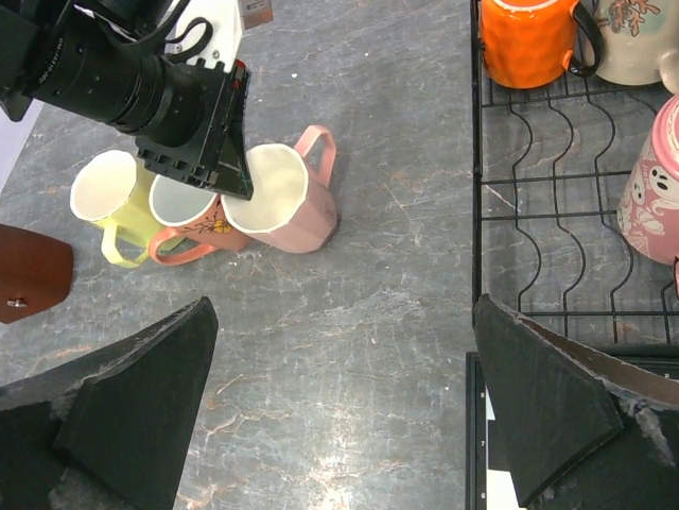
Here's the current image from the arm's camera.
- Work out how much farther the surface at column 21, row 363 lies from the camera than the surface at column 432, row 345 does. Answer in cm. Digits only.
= 15.6
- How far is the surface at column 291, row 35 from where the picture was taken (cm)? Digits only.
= 62.9
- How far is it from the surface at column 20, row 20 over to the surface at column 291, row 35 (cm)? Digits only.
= 46.3
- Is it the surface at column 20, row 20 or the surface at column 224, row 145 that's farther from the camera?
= surface at column 224, row 145
